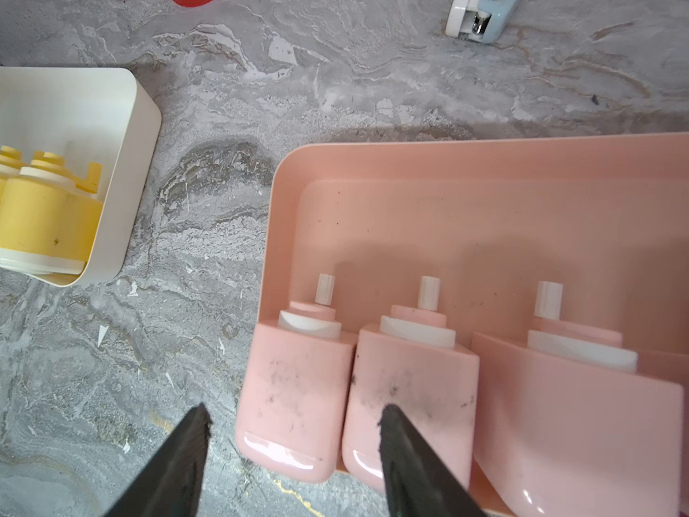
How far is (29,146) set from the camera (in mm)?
298

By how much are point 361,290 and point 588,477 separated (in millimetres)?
136

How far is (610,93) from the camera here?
0.757ft

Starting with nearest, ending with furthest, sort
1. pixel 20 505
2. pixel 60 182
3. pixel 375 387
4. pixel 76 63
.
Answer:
pixel 375 387
pixel 60 182
pixel 20 505
pixel 76 63

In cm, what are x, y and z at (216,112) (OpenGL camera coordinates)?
(-12.0, 12.7, -27.1)

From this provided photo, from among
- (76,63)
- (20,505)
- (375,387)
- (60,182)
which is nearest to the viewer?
(375,387)

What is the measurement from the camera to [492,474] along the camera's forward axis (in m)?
0.151

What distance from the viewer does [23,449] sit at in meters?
0.253

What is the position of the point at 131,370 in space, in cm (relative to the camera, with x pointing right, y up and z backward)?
(-18.7, -9.1, -24.9)

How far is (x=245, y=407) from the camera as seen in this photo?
15.4cm

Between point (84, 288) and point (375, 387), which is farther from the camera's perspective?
point (84, 288)

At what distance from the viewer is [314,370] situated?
15.1cm

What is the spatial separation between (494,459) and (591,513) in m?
0.031

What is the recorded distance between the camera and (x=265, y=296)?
0.201 metres

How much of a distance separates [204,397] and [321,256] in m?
0.141

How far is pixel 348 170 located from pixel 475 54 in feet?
0.407

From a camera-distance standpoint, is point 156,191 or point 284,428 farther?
point 156,191

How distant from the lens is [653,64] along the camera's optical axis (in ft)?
0.754

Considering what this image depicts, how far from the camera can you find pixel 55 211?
20.2 centimetres

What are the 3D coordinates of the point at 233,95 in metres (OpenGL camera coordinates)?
(-0.103, 0.140, -0.271)

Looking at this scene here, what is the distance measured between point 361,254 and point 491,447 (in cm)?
12.6

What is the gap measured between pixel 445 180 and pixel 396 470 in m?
0.188

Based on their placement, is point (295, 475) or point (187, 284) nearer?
point (295, 475)
